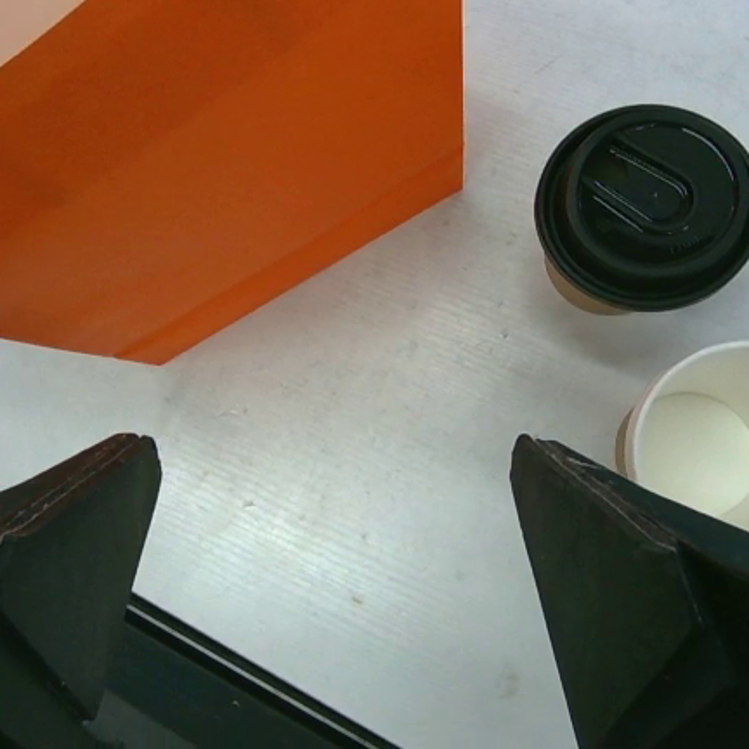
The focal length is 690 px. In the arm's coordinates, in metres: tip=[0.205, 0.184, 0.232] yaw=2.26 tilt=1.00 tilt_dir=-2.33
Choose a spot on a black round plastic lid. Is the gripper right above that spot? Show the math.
Black round plastic lid: at (652, 198)
Going straight down, the gripper lands at: (403, 413)
Gap right in the image: about 0.107 m
Gap up in the image: about 0.086 m
Image right, in the arm's axes = (cos(yaw), sin(yaw)) = (cos(2.26), sin(2.26)) = (-0.636, 0.772)
Image up, in the arm's axes = (-sin(yaw), cos(yaw)) = (-0.772, -0.636)
Move = gap right * image right + gap up * image up = 0.107 * (-0.636, 0.772) + 0.086 * (-0.772, -0.636) = (-0.134, 0.028) m
New position = tip + move = (0.205, 0.184) + (-0.134, 0.028) = (0.071, 0.212) m
Length of the move = sqrt((-0.134)^2 + 0.028^2) = 0.137 m
Lined up (within 0.02 m)? 0.137 >= 0.02, so no
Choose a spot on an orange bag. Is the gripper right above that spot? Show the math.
Orange bag: at (243, 108)
Going straight down, the gripper lands at: (403, 413)
Gap right in the image: about -0.035 m
Gap up in the image: about 0.095 m
Image right, in the arm's axes = (cos(yaw), sin(yaw)) = (cos(2.26), sin(2.26)) = (-0.636, 0.772)
Image up, in the arm's axes = (-sin(yaw), cos(yaw)) = (-0.772, -0.636)
Move = gap right * image right + gap up * image up = -0.035 * (-0.636, 0.772) + 0.095 * (-0.772, -0.636) = (-0.051, -0.087) m
New position = tip + move = (0.205, 0.184) + (-0.051, -0.087) = (0.154, 0.097) m
Length of the move = sqrt((-0.051)^2 + (-0.087)^2) = 0.101 m
Lined up (within 0.02 m)? 0.101 >= 0.02, so no
